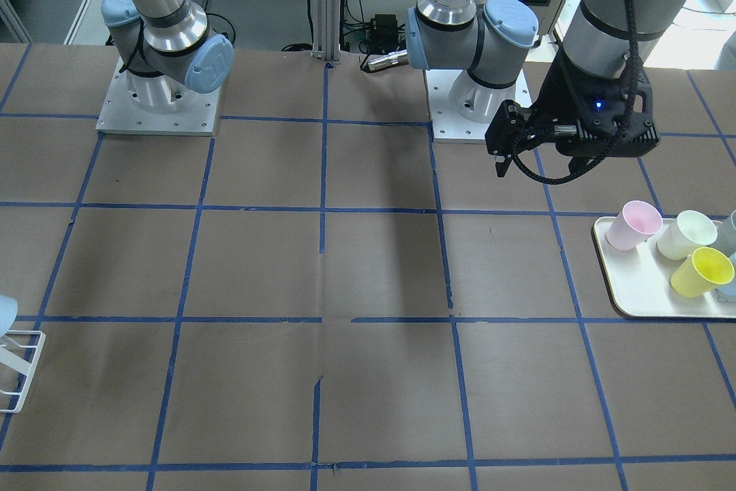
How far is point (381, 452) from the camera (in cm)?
74.6
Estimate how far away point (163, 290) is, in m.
0.86
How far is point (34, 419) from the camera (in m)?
0.74
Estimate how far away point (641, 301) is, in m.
0.90
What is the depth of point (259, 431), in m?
0.75
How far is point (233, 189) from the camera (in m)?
0.99
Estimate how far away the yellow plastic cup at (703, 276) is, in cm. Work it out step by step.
Actual size ≈ 10.6 cm
Opposite edges: (682, 297), (724, 254)
Size in the image = √((724 - 682)² + (297 - 254)²) = 60 px
Focal length ≈ 470 px
Depth = focal length × actual size / size in the image = 470 × 10.6 / 60 = 83.0 cm
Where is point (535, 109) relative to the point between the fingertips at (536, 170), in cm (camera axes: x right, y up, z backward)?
-3.3, 4.9, 8.7
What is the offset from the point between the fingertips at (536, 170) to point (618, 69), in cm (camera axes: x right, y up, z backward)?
0.6, 5.8, 17.3
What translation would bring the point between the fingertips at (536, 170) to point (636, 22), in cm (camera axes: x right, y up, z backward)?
0.1, 8.2, 20.9
